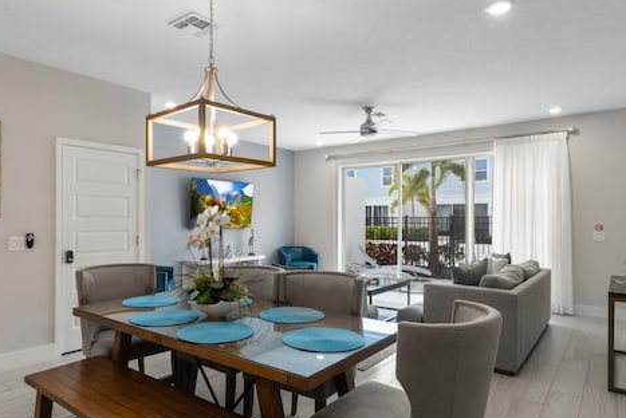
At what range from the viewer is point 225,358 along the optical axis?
1625 mm

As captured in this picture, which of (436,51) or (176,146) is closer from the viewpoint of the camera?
(436,51)

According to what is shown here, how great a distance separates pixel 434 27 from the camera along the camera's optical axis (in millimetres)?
3107

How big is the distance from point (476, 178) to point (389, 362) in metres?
3.90

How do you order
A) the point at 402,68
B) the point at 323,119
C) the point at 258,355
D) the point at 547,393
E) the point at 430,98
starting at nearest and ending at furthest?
the point at 258,355 → the point at 547,393 → the point at 402,68 → the point at 430,98 → the point at 323,119

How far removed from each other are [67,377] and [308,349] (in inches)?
53.9

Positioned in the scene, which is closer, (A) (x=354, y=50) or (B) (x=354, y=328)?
(B) (x=354, y=328)

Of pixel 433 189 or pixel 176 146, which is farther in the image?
pixel 433 189

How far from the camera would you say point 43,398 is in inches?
82.0

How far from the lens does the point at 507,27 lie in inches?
124

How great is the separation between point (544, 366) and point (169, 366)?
10.5 ft

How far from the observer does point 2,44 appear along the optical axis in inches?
125

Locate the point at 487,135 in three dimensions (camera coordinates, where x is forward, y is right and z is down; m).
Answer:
(6.34, 2.52, -1.06)

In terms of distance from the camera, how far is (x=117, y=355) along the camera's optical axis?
238 cm

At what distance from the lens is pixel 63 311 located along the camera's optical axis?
12.1ft

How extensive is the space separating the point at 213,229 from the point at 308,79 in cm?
249

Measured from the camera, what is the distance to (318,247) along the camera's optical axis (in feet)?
26.0

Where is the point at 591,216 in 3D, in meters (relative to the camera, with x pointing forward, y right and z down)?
(5.61, 3.52, 0.10)

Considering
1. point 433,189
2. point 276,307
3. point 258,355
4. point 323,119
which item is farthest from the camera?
point 433,189

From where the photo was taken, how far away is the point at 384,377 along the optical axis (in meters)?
3.38

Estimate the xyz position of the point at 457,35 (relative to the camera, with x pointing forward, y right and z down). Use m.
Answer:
(3.25, 1.07, -1.29)

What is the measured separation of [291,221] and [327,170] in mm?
1236

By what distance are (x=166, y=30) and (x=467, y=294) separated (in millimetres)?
3165
